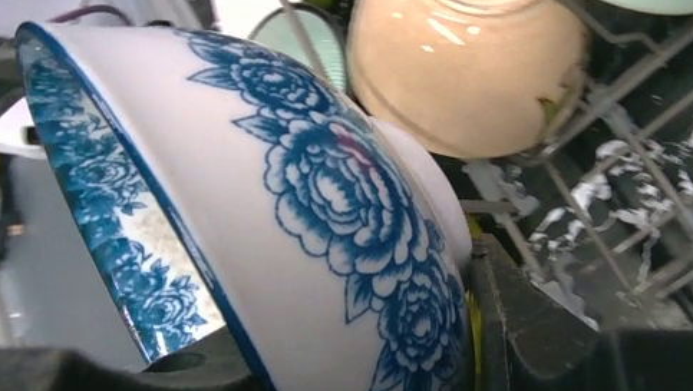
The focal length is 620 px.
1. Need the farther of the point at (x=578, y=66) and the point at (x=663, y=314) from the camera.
The point at (x=663, y=314)
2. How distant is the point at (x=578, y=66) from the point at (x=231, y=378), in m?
About 0.235 meters
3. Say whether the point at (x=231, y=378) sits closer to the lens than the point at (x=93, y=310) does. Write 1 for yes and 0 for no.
1
